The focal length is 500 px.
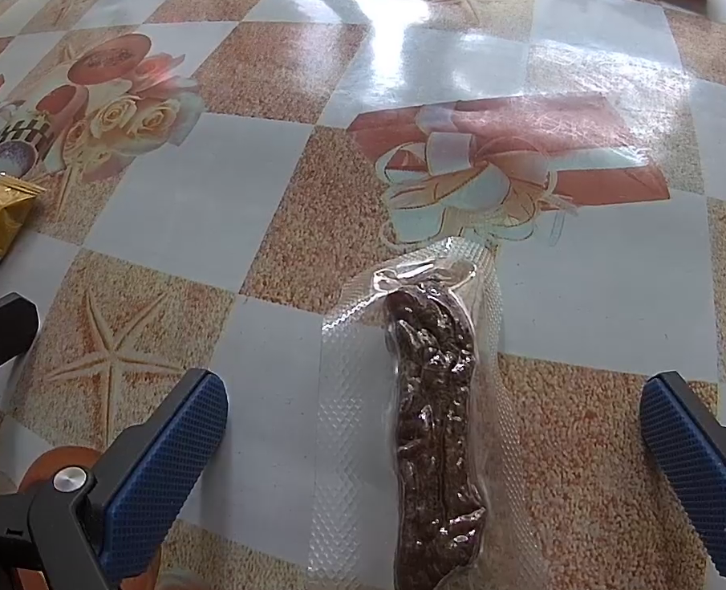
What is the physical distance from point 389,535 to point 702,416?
2.75 inches

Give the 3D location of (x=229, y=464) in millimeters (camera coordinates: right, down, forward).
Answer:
(-33, 41, 112)

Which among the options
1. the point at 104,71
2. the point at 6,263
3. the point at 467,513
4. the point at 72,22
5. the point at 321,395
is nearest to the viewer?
the point at 467,513

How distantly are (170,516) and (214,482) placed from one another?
0.080 ft

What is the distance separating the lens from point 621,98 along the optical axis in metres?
0.15

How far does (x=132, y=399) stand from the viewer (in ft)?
0.40

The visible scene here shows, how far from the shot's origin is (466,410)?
95 mm

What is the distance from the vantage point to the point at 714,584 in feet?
0.26

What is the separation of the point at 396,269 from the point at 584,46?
0.12 meters

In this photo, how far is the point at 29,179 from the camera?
168 mm

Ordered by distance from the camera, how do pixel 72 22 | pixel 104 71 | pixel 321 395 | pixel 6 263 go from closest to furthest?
pixel 321 395 < pixel 6 263 < pixel 104 71 < pixel 72 22

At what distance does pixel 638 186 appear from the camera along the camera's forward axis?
132 millimetres

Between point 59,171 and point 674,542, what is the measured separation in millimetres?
232

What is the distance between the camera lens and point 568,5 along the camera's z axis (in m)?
0.18

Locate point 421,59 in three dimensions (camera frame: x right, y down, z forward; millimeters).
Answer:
(20, -87, 168)

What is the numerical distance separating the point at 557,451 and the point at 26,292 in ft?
0.55

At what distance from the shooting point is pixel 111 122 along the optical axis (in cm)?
17.4

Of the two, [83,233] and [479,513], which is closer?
[479,513]

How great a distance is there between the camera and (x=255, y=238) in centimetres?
14.0

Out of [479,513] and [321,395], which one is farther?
[321,395]

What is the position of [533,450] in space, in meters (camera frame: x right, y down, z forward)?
(0.038, 0.037, 0.105)

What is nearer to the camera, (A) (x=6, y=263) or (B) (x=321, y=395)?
(B) (x=321, y=395)

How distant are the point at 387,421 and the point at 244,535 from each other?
1.74 inches
